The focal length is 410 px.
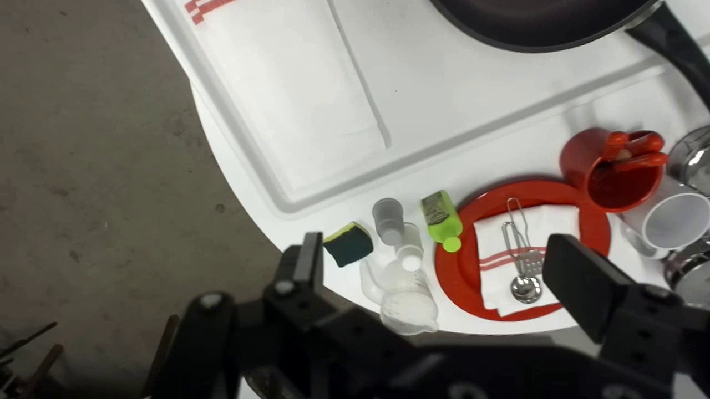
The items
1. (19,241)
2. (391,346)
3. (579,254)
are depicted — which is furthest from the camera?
(19,241)

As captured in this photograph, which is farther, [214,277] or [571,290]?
[214,277]

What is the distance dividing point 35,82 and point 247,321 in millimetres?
1438

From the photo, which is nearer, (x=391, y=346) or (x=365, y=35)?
(x=391, y=346)

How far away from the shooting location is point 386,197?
59.1 cm

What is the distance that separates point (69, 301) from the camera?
61.46 inches

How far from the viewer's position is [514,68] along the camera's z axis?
0.51 meters

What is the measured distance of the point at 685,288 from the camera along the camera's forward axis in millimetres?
553

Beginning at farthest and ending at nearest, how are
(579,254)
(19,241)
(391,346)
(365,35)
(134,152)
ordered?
(19,241)
(134,152)
(365,35)
(579,254)
(391,346)

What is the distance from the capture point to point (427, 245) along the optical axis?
2.074ft

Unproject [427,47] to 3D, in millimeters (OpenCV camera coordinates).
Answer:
(88, -188, 501)

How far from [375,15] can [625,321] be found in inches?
18.18

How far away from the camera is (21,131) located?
1.24 meters

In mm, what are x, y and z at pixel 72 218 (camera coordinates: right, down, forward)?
(-965, 64, 1388)

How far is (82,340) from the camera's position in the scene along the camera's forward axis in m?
1.66

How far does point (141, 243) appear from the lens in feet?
4.75

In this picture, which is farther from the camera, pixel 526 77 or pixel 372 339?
pixel 526 77

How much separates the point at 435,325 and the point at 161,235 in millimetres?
1166

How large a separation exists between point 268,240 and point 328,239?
90.8 cm

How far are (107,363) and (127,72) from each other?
1.26 m

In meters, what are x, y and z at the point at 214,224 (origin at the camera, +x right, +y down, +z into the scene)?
(-0.499, 0.086, 1.433)

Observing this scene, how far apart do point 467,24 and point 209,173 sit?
3.560 feet

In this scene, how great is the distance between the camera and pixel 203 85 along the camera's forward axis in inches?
19.77
